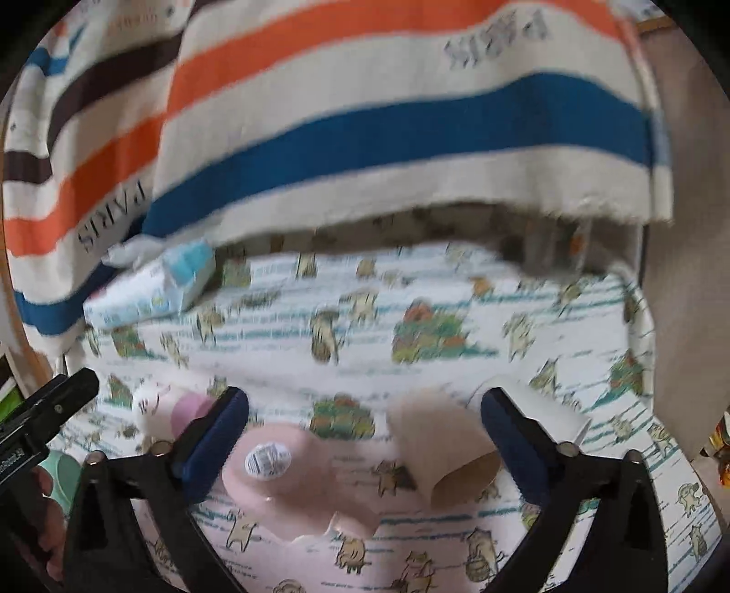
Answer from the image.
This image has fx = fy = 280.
Please compute the straight-line distance between the round sticker at pixel x=268, y=460 and the beige paper cup at pixel x=443, y=452.
A: 5.1 in
B: 2.5 in
=> A
Of pixel x=511, y=501 and pixel x=278, y=489, which has the smaller depth?
A: pixel x=278, y=489
B: pixel x=511, y=501
=> A
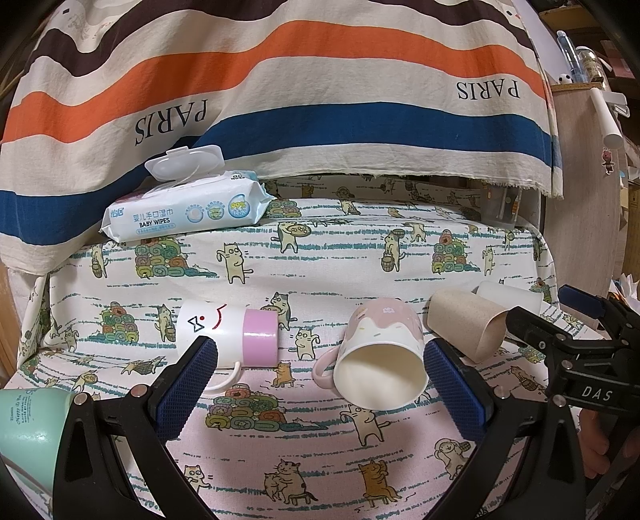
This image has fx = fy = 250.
Please compute the straight-line distance between the pink mug at pixel x=380, y=356 and pixel x=126, y=372.
A: 6.9 in
B: 11.5 in
=> B
Of the pink mug at pixel x=380, y=356 and pixel x=136, y=323, which has the smaller depth?
A: the pink mug at pixel x=380, y=356
B: pixel x=136, y=323
=> A
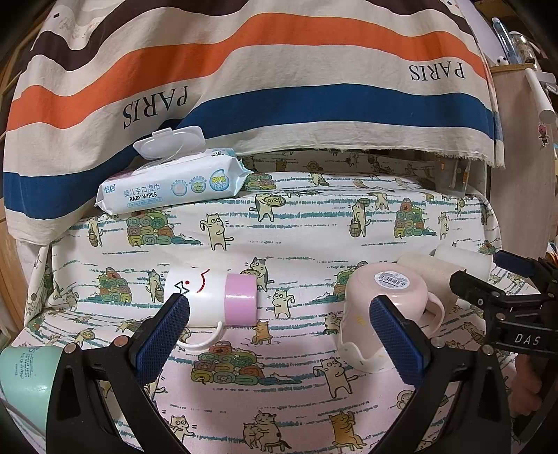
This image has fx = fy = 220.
Please compute the straight-line distance between pixel x=392, y=132 and pixel x=387, y=275.
A: 31.8 in
B: 10.4 in
C: 18.2 in
=> B
Of pixel x=189, y=100 and pixel x=387, y=275, which has the smaller depth?
A: pixel x=189, y=100
B: pixel x=387, y=275
=> B
